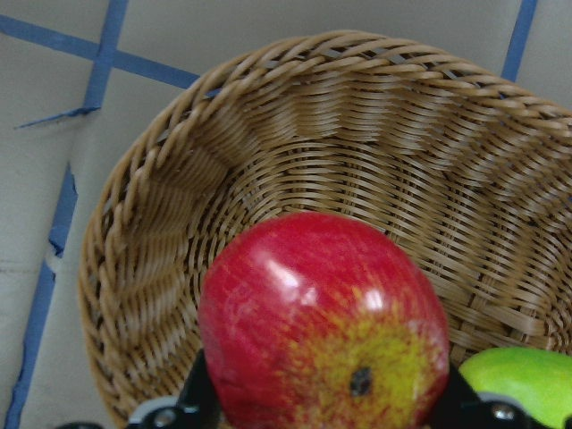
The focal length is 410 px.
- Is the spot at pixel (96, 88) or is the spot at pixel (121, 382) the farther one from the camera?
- The spot at pixel (96, 88)
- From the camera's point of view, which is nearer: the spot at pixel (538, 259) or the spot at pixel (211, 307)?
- The spot at pixel (211, 307)
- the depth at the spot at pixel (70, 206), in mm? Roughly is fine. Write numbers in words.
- Two hundred thirty-seven millimetres
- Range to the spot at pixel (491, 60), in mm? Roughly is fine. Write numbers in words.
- Two hundred fifty-five millimetres
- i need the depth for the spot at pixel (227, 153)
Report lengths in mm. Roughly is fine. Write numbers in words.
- Two hundred seventeen millimetres
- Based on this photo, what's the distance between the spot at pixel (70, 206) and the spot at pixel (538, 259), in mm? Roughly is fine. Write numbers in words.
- Two hundred eighty-seven millimetres
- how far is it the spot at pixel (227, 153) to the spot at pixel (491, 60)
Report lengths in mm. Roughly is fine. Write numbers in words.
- One hundred seventy-three millimetres
